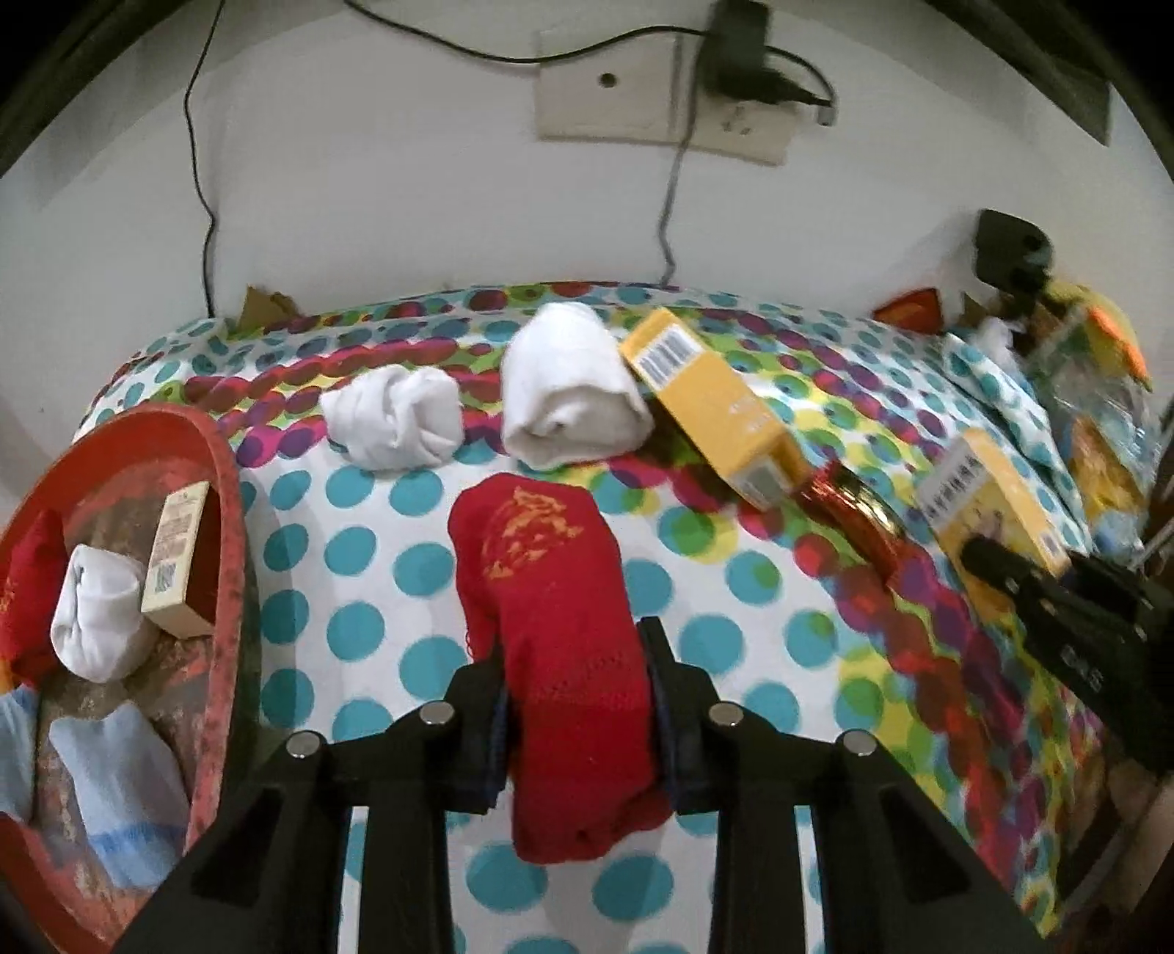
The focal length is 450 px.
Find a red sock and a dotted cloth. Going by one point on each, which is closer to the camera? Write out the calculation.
Red sock: pixel (558, 630), depth ≈ 8.7 cm
Dotted cloth: pixel (352, 528), depth ≈ 15.8 cm
Compare the depths: 8.7 < 15.8
Answer: red sock
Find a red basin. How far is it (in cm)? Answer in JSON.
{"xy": [229, 511], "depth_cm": 11.8}
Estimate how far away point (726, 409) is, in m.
0.140
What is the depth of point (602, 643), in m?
0.087
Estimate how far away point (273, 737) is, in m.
0.107
